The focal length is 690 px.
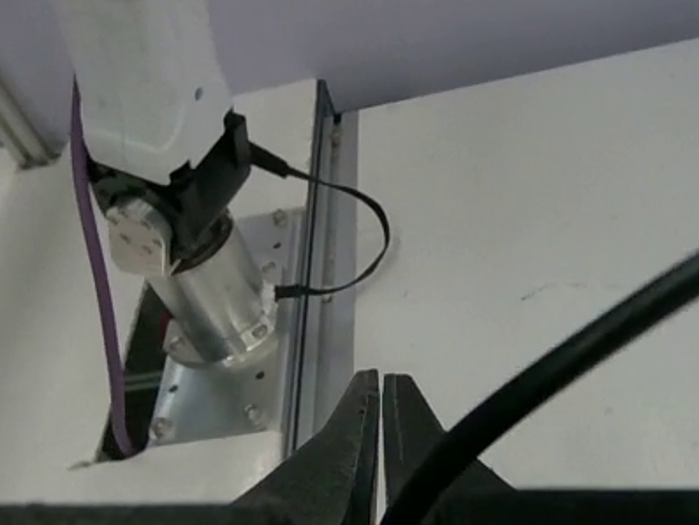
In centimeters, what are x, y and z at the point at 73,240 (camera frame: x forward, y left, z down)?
(61.1, 23.8, -1.9)

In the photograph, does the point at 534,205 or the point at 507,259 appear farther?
the point at 534,205

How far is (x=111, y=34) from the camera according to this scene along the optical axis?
296mm

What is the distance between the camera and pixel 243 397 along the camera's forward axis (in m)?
0.43

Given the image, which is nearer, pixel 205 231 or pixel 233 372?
pixel 205 231

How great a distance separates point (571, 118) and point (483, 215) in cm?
12.7

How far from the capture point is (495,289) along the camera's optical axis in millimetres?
452

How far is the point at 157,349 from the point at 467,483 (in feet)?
1.40

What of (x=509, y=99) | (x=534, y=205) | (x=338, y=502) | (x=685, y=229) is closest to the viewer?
(x=338, y=502)

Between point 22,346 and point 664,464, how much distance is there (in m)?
0.45

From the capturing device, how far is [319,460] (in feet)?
0.32

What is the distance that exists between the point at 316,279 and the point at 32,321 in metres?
0.23

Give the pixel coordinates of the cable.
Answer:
[661, 303]

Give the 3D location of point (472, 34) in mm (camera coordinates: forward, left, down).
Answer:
(639, -114, -211)

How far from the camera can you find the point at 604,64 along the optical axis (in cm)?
59.7

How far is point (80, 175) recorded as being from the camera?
0.37 m

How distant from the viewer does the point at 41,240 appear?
622 millimetres

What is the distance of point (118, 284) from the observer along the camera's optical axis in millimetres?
550
